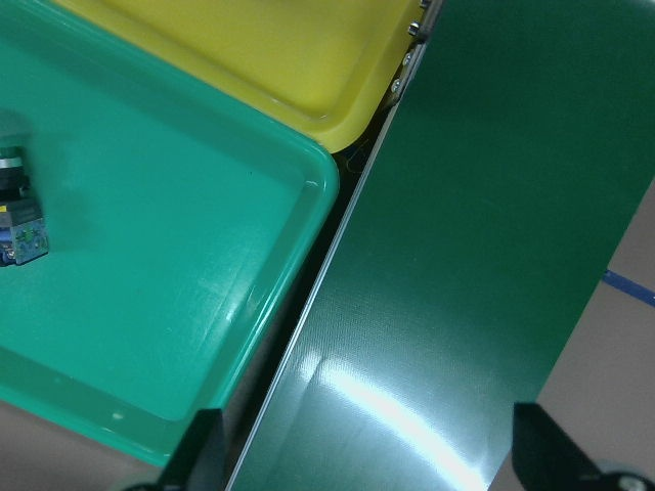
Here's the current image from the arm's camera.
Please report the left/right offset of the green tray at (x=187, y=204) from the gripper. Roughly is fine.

Probably 4in to the left.

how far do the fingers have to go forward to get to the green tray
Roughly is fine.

About 7in along the axis.

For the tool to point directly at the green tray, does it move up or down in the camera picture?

In the picture, up.

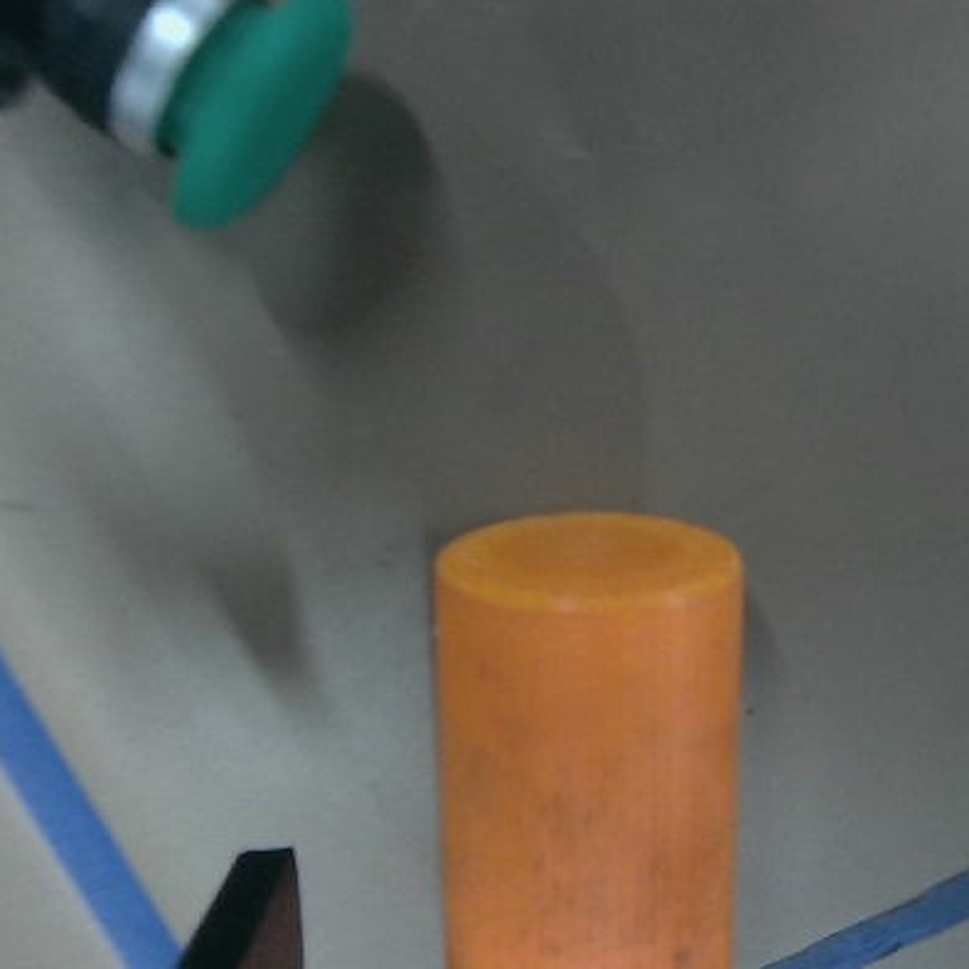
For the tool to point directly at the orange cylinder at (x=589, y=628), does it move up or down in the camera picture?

In the picture, up.

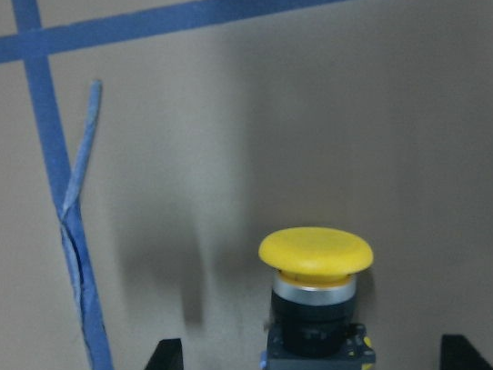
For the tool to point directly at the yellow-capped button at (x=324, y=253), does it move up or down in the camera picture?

In the picture, up.

